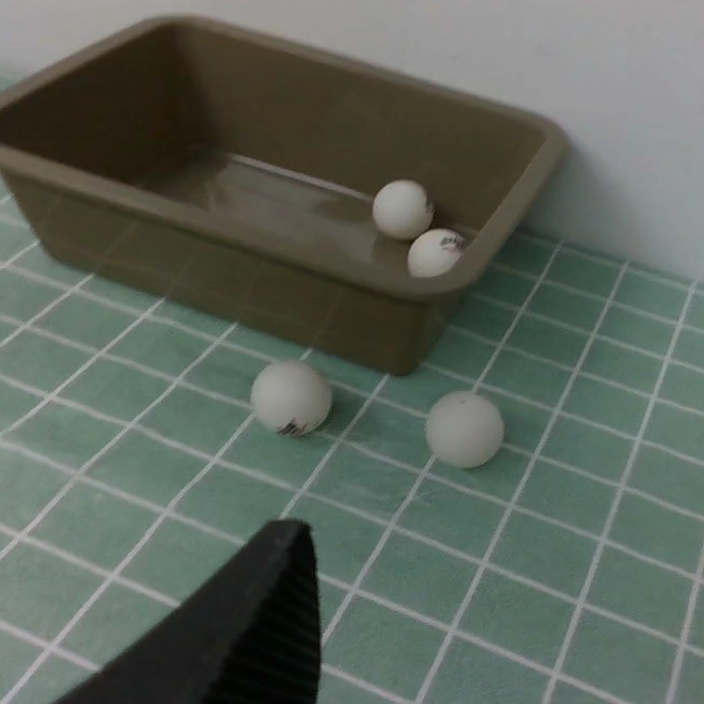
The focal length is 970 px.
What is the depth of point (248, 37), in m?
0.66
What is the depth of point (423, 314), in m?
0.50
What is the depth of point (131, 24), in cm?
71.1
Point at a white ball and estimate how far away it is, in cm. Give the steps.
Position in the image: (465, 427)
Edge pixels: (429, 412), (499, 447)
Size in pixels = √((499 - 429)² + (447 - 412)²) = 78 px
True size ≈ 4.0 cm
Depth = focal length · true size / size in pixels = 970 · 4.0 / 78 = 49.7 cm
